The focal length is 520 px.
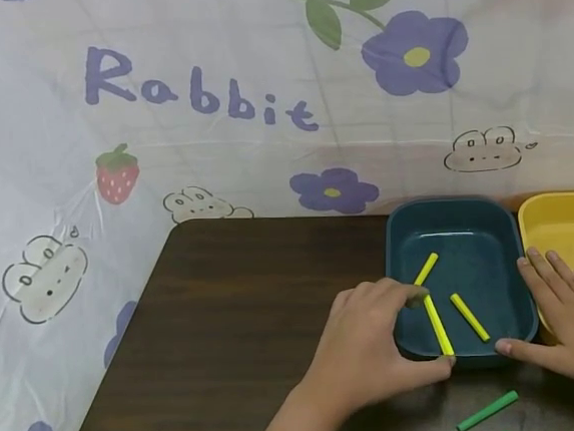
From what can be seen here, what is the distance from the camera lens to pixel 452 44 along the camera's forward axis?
0.476 metres

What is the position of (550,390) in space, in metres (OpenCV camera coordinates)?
(0.280, 0.210, 0.526)

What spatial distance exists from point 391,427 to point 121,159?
1.562 feet

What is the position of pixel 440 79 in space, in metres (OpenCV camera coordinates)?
(0.156, -0.156, 0.512)

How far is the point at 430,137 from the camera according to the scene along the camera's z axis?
586mm

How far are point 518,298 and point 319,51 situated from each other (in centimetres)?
39.4

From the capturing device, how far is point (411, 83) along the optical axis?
0.526 metres

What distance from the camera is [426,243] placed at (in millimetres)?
691

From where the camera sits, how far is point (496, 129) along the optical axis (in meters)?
0.563

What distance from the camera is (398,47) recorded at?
19.42 inches

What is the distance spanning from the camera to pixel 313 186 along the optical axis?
28.44 inches

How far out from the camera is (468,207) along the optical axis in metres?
0.719

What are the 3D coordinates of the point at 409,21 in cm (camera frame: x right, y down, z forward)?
(11.3, -20.1, 46.8)

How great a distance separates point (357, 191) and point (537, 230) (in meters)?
0.263

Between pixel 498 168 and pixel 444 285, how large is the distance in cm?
17.7

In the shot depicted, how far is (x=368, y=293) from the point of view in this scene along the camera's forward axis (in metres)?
0.514
